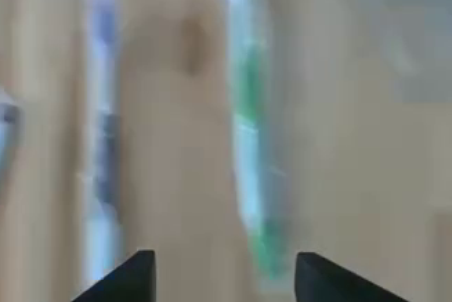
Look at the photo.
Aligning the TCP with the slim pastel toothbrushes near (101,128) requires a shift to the left.
